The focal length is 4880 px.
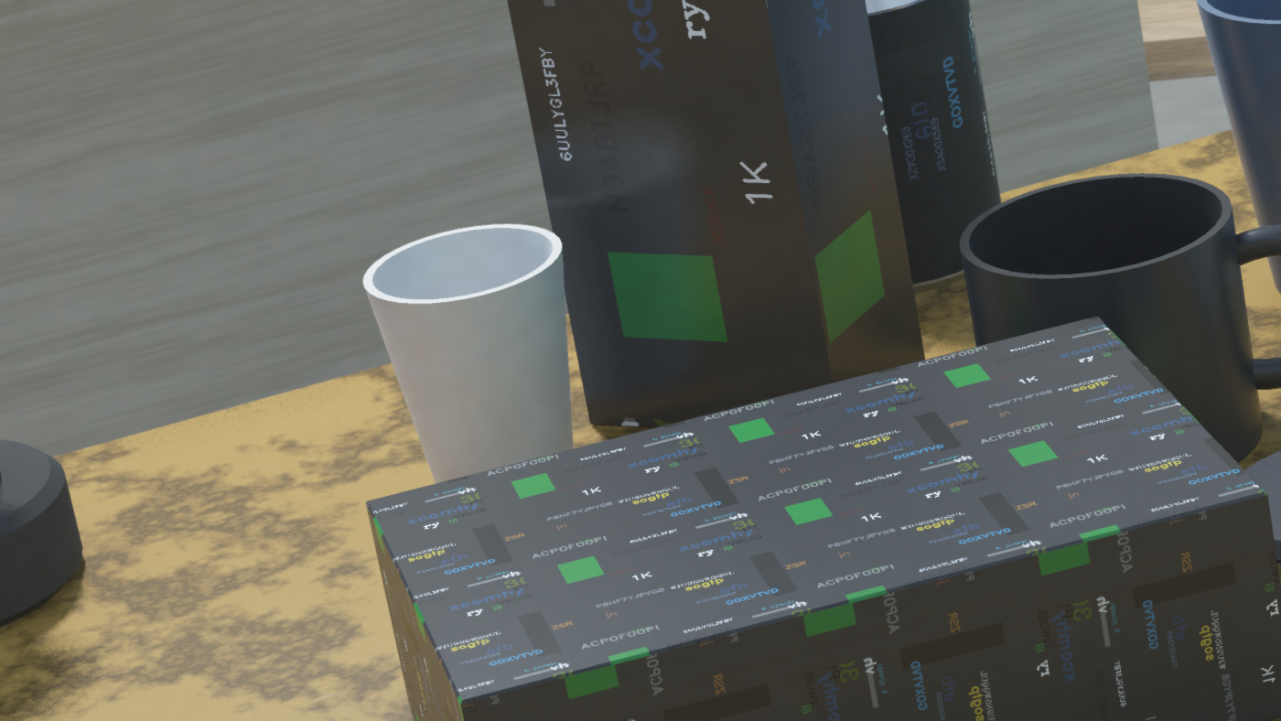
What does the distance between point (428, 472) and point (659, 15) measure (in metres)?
0.182

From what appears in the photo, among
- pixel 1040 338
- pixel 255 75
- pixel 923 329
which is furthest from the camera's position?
pixel 255 75

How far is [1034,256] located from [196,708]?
308 millimetres

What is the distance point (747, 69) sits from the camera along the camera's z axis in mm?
1564

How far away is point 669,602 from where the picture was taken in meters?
1.347

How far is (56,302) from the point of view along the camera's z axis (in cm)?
199.2

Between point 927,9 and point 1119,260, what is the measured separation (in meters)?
0.144

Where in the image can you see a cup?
[479, 344]

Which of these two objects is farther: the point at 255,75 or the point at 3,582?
the point at 255,75

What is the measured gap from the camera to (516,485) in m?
1.442

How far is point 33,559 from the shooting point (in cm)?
158.6

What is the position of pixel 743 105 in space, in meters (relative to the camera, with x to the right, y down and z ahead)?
(0.033, -0.082, 1.570)

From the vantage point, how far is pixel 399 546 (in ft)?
4.642

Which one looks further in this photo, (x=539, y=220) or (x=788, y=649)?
(x=539, y=220)

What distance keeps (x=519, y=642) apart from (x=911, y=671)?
0.354 feet

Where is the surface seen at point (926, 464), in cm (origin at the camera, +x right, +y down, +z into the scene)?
(8.2, 3.0, 140.3)

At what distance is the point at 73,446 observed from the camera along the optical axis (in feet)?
6.606

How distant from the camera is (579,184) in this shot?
161.6cm
